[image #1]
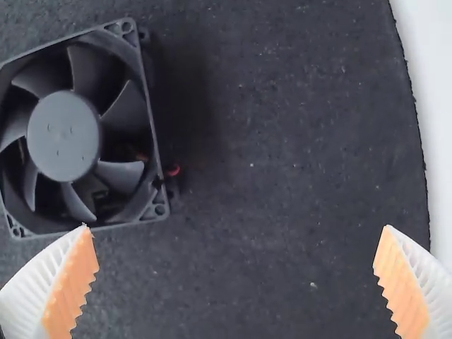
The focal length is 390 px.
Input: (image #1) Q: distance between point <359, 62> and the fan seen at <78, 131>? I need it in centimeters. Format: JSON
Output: {"result_cm": 14.6}
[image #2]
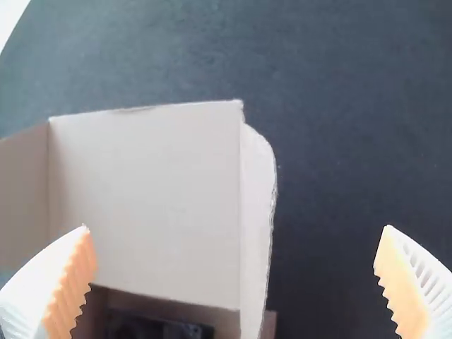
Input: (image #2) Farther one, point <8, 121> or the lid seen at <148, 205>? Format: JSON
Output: {"result": "point <8, 121>"}
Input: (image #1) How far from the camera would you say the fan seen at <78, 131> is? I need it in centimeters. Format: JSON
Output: {"result_cm": 16.6}
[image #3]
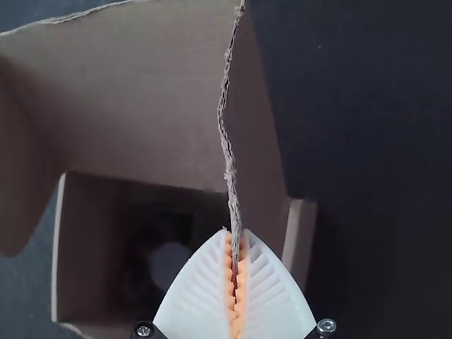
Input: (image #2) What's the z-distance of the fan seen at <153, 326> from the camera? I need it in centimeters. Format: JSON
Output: {"result_cm": 30.4}
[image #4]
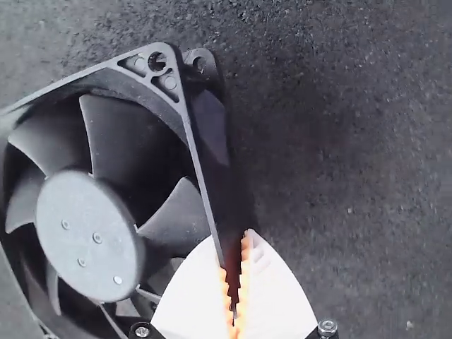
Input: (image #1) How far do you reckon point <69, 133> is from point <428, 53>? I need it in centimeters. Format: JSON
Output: {"result_cm": 19.5}
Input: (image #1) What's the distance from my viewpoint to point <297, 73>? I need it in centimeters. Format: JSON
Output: {"result_cm": 19.1}
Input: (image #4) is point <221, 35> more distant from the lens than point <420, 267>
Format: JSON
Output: {"result": false}
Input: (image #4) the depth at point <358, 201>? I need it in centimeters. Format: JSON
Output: {"result_cm": 14.3}
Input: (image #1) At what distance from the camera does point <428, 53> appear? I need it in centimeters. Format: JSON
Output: {"result_cm": 18.4}
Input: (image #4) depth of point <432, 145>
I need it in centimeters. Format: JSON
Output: {"result_cm": 12.9}
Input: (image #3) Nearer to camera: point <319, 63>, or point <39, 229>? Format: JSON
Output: {"result": "point <319, 63>"}
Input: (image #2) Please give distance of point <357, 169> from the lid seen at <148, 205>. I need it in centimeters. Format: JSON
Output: {"result_cm": 18.9}
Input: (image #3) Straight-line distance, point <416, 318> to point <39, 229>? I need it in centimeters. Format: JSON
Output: {"result_cm": 39.0}
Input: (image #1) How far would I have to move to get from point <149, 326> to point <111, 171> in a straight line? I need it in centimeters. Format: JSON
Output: {"result_cm": 10.8}
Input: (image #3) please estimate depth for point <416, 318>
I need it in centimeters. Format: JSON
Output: {"result_cm": 25.4}
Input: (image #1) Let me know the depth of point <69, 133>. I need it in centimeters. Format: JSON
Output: {"result_cm": 16.6}
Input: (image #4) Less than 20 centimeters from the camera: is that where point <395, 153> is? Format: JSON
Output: {"result": true}
